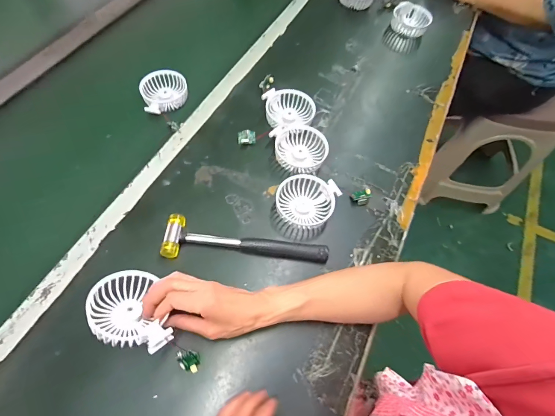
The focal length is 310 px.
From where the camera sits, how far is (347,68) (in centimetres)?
68.3

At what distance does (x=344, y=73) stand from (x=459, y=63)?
27.9 centimetres

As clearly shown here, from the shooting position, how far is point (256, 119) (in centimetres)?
58.9

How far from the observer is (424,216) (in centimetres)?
132.8

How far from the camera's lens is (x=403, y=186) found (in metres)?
0.550

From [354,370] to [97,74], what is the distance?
0.735 meters

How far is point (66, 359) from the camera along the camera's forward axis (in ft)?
1.212

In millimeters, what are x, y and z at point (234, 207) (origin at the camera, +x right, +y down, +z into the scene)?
(-69, 0, 499)

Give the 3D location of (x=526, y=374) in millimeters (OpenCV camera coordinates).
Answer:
(157, 105, 199)

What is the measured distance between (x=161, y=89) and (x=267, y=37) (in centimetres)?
27.9

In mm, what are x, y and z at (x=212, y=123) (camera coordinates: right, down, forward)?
(-121, -157, 582)

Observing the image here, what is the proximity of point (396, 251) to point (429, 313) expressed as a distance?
17.6cm

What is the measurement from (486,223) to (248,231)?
1199 millimetres

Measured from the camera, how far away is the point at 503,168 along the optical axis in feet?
4.699

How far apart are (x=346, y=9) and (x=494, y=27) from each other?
1.372 ft

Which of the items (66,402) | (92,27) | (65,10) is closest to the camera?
(66,402)

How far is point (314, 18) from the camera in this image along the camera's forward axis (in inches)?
30.27

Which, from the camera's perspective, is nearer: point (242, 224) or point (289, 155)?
point (242, 224)

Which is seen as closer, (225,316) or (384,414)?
(384,414)

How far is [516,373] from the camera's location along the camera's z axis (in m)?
0.204

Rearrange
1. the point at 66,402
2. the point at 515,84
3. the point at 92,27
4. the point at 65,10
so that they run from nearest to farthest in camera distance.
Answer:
the point at 66,402 < the point at 92,27 < the point at 515,84 < the point at 65,10

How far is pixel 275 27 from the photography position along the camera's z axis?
74.0 centimetres

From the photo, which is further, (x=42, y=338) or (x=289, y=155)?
(x=289, y=155)
